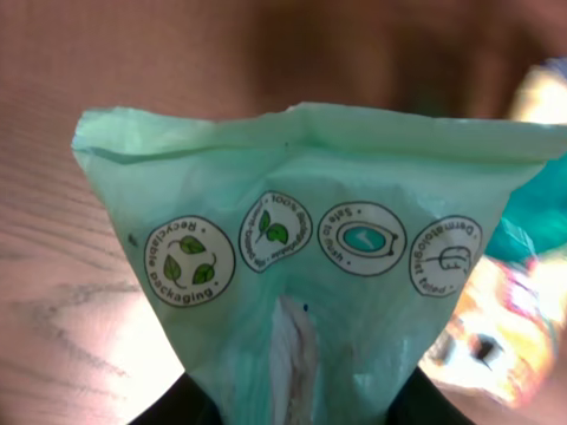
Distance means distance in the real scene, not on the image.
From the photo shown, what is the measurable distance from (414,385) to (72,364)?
222 millimetres

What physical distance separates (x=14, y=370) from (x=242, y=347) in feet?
0.728

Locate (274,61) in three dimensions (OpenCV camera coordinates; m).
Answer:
(-0.004, -0.077, 0.197)

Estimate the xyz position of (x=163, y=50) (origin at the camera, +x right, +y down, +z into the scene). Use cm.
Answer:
(-5.8, -7.9, 18.9)

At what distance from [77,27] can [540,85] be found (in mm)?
251

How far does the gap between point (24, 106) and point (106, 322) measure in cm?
12.1

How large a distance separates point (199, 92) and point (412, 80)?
11.6 cm

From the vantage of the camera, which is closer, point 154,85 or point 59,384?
point 154,85

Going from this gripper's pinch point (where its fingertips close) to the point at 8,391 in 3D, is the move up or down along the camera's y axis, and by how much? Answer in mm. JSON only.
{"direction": "down", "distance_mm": 68}

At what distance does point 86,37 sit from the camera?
0.183m

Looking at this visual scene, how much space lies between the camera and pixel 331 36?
198 millimetres

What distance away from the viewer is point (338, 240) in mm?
67

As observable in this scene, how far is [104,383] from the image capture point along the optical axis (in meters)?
0.229

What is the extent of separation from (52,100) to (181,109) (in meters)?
0.060

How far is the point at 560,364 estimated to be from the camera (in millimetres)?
276

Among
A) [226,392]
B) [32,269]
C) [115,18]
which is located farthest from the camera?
[32,269]

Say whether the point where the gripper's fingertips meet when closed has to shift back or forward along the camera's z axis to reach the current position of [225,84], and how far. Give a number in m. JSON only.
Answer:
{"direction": "forward", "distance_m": 0.101}

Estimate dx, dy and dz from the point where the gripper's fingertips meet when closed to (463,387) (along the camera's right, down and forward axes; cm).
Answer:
(12.7, 9.2, 17.3)

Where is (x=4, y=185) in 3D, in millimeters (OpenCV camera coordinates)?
(-139, -13, 194)

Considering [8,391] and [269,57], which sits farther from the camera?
[8,391]

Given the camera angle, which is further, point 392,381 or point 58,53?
point 58,53

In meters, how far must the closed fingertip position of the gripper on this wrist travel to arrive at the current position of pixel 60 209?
0.162

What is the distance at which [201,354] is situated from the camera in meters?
0.065

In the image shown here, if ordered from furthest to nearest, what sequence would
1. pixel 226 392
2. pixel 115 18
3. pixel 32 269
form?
pixel 32 269 → pixel 115 18 → pixel 226 392

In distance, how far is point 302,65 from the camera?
0.655 feet

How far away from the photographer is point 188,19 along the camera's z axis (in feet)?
0.613

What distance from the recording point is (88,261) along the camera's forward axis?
21.0 centimetres
